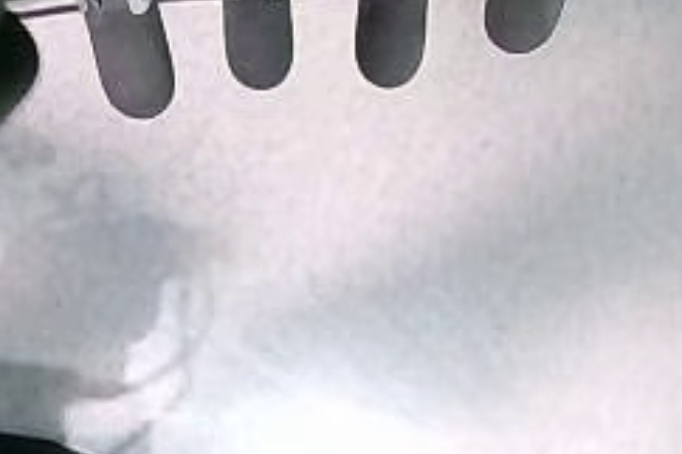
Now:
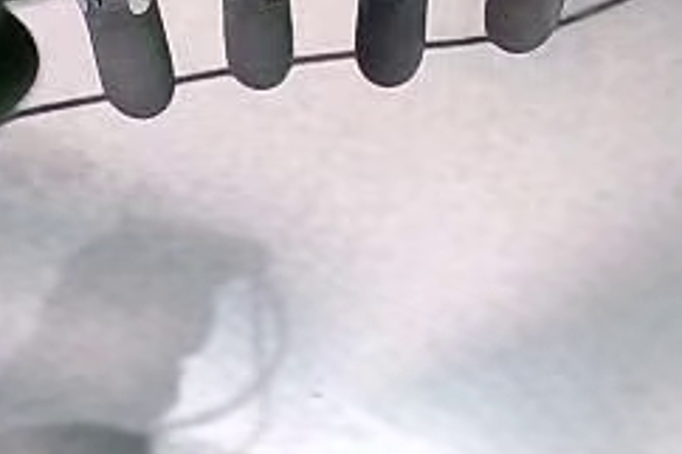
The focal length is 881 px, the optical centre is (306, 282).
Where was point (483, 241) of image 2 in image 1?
[365, 177]
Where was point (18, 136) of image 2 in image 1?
out of view
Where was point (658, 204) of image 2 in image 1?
[535, 151]
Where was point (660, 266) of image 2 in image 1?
[535, 211]
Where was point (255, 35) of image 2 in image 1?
on the gripper
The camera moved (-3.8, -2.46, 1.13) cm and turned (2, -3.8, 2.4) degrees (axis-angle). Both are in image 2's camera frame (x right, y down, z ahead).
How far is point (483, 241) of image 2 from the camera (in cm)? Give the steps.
Match in image 1: (365, 177)
Lens distortion: small
Without the rotation = (365, 177) rotated by (-2, 3.8, -2.4) degrees = (420, 204)
Disparity in x = 420 - 483 = -63 px
Pixels from centre = 420 - 306 = 114 px
Depth = (focal length * move right - pixels from centre * move ahead) / disparity = (881 * (-3.8) - 114 * 1.13) / (-63) = (-3347.8 - 128.82) / (-63) = -3476.62 / (-63) = 55.2 cm
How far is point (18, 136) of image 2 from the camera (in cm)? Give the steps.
Match in image 1: out of view, so can't triangulate
Depth by eye ~ 53.2 cm
